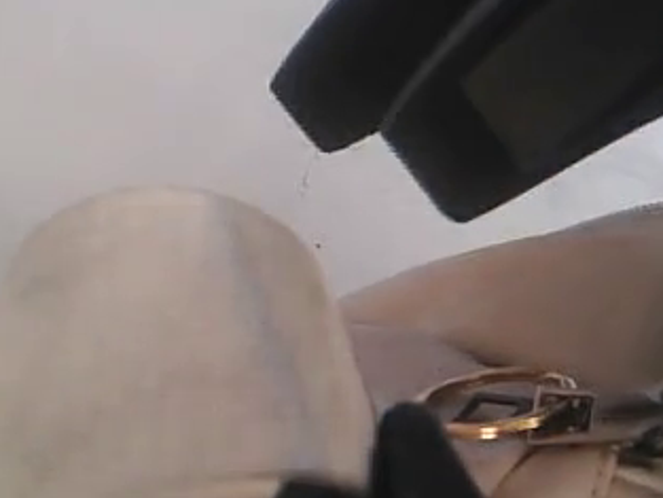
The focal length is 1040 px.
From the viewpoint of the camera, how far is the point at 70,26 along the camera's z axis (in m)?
0.436

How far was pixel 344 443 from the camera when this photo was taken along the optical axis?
0.341ft

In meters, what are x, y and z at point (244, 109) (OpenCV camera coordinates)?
(-0.038, -0.061, 0.449)

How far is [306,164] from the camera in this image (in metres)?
0.446

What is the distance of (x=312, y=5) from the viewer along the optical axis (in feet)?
1.649

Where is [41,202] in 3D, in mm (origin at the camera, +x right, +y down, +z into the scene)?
(-106, -17, 385)

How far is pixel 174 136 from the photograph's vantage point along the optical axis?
1.398 ft

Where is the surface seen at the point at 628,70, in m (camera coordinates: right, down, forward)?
(0.046, -0.028, 0.161)

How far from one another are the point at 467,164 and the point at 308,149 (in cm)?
27.9

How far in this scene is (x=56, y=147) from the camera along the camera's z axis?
1.315 ft

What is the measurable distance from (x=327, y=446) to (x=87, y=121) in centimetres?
33.1

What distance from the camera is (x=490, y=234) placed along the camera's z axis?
0.468 m

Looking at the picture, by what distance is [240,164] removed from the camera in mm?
432

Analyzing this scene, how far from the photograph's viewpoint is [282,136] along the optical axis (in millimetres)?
449
